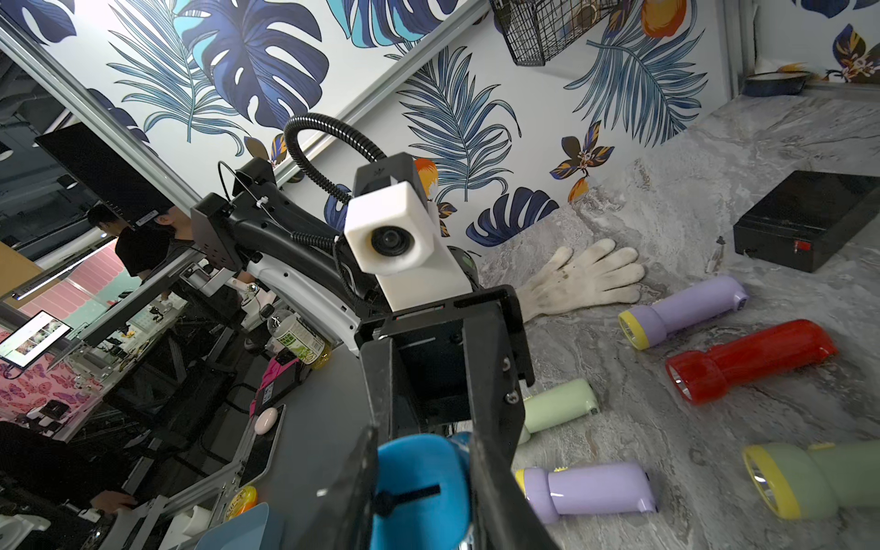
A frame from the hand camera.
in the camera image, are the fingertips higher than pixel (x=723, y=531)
yes
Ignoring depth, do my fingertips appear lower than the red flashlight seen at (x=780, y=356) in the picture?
yes
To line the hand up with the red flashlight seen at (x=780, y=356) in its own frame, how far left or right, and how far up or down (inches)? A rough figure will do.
13 to the right; 4 down
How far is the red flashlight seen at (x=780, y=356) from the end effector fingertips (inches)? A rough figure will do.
15
